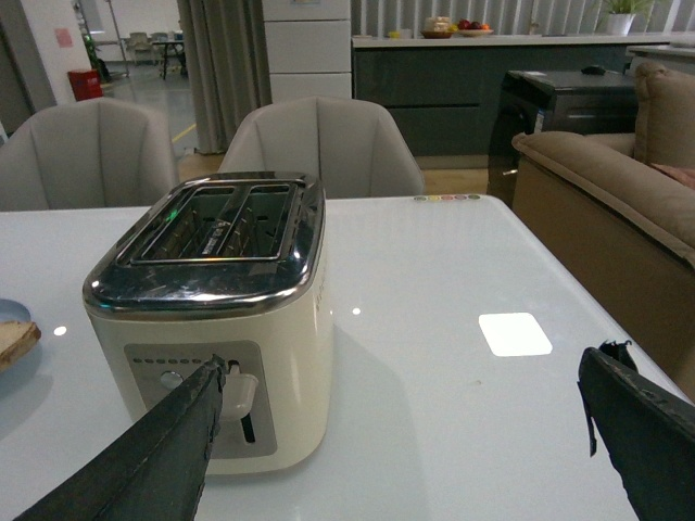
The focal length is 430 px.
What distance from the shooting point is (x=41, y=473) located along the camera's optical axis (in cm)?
36.9

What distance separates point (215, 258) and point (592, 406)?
242 mm

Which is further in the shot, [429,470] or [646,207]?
[646,207]

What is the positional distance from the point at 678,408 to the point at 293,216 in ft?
1.00

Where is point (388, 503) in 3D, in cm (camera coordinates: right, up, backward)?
(3.1, -18.8, -34.0)

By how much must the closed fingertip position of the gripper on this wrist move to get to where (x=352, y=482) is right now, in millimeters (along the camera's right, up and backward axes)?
(-5, -157, -255)

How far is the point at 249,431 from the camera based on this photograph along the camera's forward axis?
0.30 meters

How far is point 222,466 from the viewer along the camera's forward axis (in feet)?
1.04

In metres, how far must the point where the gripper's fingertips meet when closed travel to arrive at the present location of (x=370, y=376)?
0.37

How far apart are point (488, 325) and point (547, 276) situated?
0.16 meters

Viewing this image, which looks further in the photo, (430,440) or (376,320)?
(376,320)

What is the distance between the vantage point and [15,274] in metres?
0.65

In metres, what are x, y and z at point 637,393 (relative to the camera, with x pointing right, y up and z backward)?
(0.054, -0.024, -0.080)

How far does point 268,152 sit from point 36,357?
2.233 feet

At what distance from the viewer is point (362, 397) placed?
43.4 centimetres

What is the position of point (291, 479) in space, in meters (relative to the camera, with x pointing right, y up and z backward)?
(-0.048, -0.178, -0.358)

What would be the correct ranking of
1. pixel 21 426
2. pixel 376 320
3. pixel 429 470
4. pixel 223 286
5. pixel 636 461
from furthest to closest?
pixel 376 320 > pixel 21 426 > pixel 429 470 > pixel 223 286 > pixel 636 461

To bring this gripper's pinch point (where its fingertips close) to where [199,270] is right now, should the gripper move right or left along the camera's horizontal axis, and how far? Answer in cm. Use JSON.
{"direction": "left", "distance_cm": 10.3}

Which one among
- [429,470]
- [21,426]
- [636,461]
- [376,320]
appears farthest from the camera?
[376,320]

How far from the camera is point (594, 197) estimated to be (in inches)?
48.50

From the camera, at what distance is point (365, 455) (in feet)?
1.24

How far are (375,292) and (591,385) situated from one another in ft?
1.64

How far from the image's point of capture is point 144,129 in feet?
3.31

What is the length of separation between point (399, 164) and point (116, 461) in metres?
0.97

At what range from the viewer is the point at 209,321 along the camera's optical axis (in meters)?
0.25

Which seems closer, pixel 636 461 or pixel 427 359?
pixel 636 461

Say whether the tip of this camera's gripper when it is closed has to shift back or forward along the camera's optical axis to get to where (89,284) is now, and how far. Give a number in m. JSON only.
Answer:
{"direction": "forward", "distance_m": 0.169}
